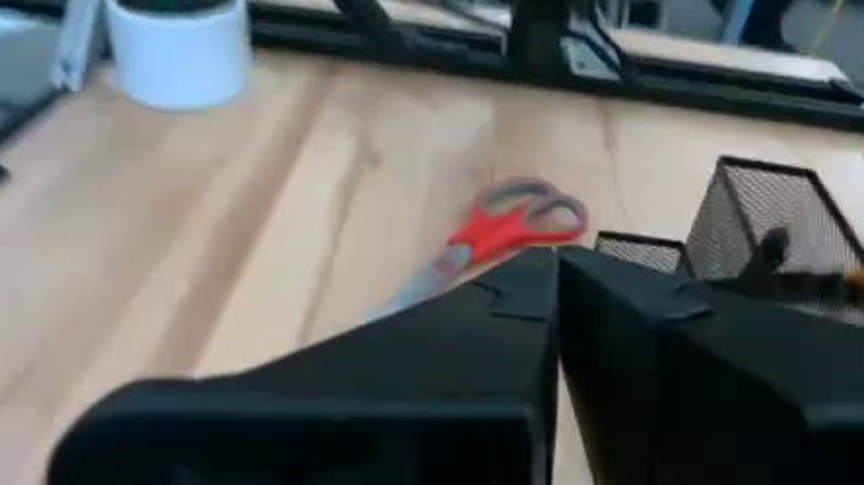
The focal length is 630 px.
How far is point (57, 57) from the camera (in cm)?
48.7
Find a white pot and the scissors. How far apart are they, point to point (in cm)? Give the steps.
White pot: at (181, 51), depth ~ 45.5 cm
Scissors: at (525, 216), depth ~ 40.8 cm
Difference in the image plane ~ 27.3 cm
Depth difference = 45.5 - 40.8 = 4.7 cm
Distance = sqrt(difference in the image plane**2 + depth difference**2) = sqrt(27.3**2 + 4.7**2) = 27.7 cm
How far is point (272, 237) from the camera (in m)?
0.38
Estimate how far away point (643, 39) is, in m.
0.72
